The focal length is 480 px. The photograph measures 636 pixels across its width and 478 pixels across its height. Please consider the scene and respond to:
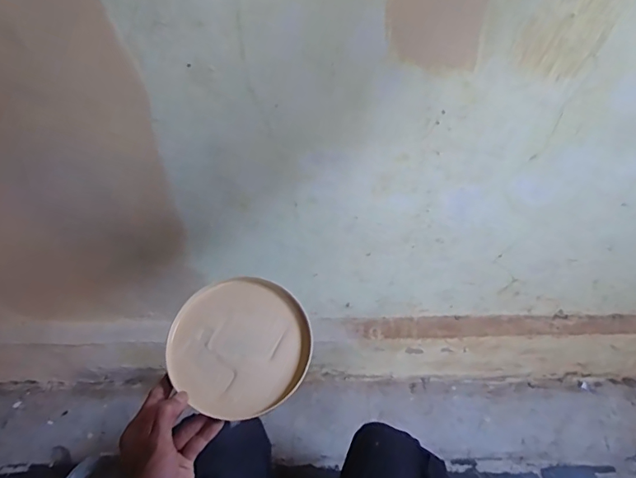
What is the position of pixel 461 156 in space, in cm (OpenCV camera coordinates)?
(16.8, -9.6, 56.0)

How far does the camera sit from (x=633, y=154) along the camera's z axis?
55.8cm

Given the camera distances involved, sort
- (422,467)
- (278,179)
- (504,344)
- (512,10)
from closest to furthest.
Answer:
1. (512,10)
2. (278,179)
3. (422,467)
4. (504,344)

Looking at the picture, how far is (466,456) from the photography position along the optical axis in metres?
0.93

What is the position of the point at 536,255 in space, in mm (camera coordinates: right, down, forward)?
(334, 25, 732)

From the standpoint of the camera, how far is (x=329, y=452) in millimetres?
933

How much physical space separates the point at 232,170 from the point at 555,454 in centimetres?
84.1

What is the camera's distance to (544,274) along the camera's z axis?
77.8 cm

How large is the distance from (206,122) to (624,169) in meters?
0.50

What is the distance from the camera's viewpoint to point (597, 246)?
719 mm

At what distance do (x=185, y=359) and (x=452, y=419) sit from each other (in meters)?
0.67

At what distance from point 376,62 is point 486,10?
102mm

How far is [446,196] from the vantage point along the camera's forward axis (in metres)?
0.62

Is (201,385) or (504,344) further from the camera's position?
(504,344)

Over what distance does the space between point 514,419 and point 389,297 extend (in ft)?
1.32

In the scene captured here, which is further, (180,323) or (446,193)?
(446,193)

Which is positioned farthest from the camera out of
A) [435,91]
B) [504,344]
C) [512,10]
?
[504,344]

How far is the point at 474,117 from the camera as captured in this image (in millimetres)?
510

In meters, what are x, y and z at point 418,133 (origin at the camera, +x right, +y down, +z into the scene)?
(0.112, -0.117, 0.532)

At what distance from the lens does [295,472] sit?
35.79 inches

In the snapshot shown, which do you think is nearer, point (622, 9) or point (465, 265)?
point (622, 9)

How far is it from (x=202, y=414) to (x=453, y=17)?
1.450 ft

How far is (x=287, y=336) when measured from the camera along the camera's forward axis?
0.51 m
